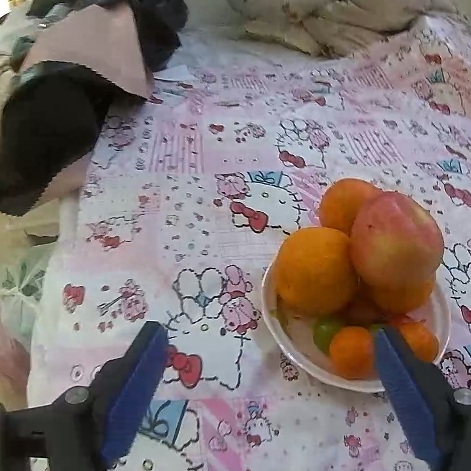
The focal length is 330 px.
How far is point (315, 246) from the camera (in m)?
0.29
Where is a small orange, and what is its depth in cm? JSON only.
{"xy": [350, 349], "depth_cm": 26.0}
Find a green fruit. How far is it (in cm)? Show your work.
Pixel: (326, 328)
Edge pixels: (316, 345), (334, 316)
Apparent size = √((334 - 316)² + (345 - 316)²) = 34 px
Physical size ≈ 3.2 cm
Depth = focal length · physical size / apparent size = 330 · 3.2 / 34 = 31.1 cm
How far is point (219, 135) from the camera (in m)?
0.54
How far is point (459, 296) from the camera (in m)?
0.36
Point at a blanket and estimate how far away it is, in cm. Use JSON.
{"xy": [314, 6], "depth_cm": 87.8}
